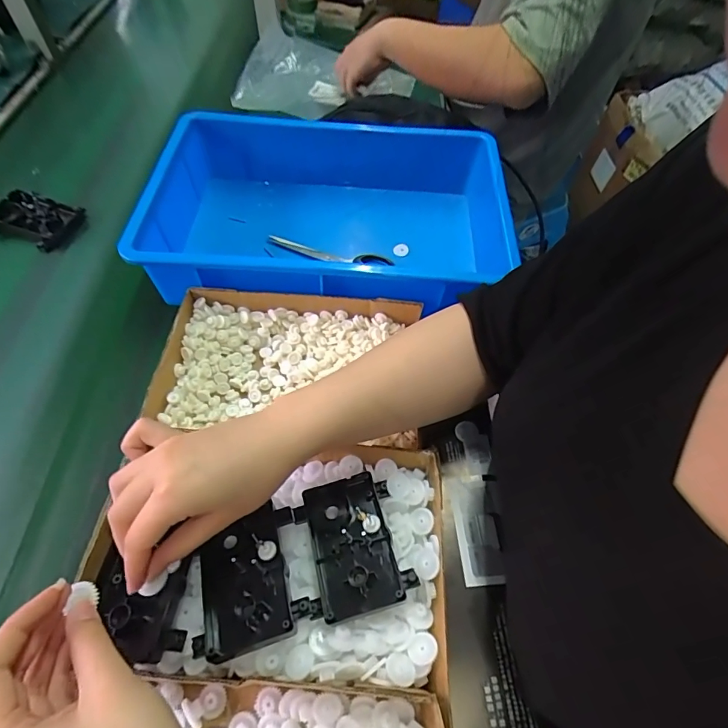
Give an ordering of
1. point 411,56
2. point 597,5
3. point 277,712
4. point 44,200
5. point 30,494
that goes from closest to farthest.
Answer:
1. point 277,712
2. point 30,494
3. point 597,5
4. point 44,200
5. point 411,56

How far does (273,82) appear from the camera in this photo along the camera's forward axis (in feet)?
2.299

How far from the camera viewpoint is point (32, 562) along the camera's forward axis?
0.386 meters

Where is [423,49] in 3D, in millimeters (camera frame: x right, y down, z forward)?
(88, -466, 646)

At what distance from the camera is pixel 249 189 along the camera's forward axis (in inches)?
24.10

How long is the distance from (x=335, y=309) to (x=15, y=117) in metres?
0.661

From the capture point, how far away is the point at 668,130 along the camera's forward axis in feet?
3.671

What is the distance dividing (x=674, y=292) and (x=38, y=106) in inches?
39.08

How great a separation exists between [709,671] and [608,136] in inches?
52.09

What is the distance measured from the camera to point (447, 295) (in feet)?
1.500

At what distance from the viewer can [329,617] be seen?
30.6 cm

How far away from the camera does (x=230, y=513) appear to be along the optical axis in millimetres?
292

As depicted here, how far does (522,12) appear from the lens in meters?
0.514

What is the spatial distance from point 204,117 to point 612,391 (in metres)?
0.556

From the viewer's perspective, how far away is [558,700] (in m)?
0.332

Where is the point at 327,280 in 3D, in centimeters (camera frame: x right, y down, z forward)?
(-3.8, -8.6, 45.1)

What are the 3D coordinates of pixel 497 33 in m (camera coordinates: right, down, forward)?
(0.191, -0.472, 0.624)

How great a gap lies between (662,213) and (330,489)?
0.976ft

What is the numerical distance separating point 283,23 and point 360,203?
1.495 ft

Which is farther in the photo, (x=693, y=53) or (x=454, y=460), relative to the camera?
(x=693, y=53)

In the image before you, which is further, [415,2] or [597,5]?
[415,2]

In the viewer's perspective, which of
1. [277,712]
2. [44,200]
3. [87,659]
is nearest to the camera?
[87,659]

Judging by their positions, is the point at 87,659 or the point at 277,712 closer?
the point at 87,659
